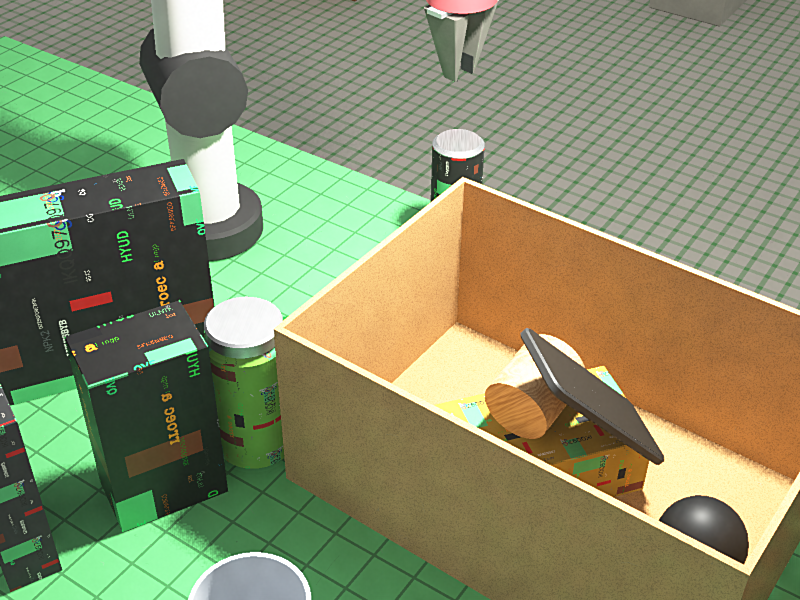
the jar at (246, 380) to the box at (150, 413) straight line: 8.2 cm
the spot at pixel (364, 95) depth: 286.0 cm
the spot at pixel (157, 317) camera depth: 85.2 cm
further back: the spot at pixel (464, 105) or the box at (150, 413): the spot at pixel (464, 105)
